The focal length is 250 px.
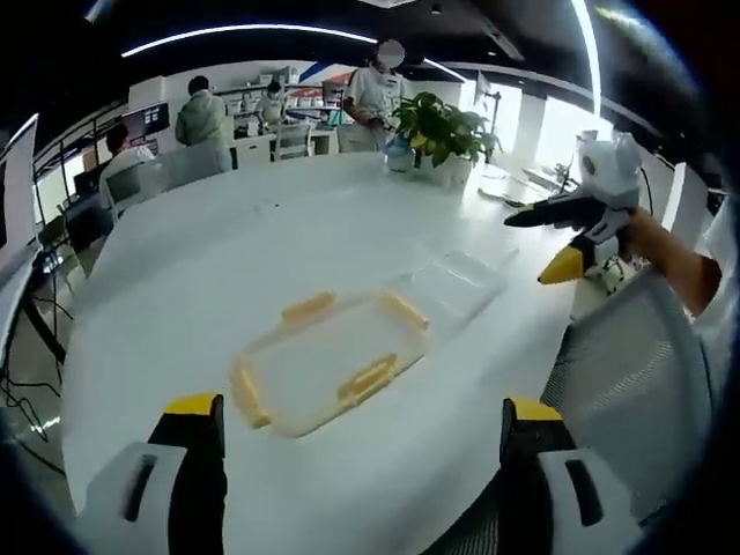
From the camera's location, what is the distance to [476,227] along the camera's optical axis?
504mm

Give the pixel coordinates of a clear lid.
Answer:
(330, 364)

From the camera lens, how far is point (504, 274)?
1.196ft

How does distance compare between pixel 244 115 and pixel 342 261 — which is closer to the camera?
pixel 342 261

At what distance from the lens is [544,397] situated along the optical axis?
0.649ft

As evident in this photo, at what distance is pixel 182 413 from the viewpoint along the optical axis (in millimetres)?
65

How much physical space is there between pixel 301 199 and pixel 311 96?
384.9 centimetres

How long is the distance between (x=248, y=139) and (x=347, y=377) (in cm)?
340.4

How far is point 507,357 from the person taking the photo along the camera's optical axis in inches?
9.35

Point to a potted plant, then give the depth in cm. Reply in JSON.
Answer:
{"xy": [445, 130], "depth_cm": 64.6}

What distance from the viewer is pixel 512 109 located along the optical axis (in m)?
2.731

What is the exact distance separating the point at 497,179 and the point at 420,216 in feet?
2.875

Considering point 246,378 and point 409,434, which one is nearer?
point 409,434

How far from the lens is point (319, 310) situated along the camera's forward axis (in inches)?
10.91

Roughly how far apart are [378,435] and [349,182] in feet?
2.227

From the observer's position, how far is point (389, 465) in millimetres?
153

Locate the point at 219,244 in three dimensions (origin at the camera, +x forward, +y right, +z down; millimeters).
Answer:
(381, -268, -74)

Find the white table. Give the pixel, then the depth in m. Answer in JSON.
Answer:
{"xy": [231, 267], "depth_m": 0.331}

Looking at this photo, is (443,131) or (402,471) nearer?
(402,471)

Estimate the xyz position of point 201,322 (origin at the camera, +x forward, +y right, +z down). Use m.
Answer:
(0.245, -0.200, 0.044)
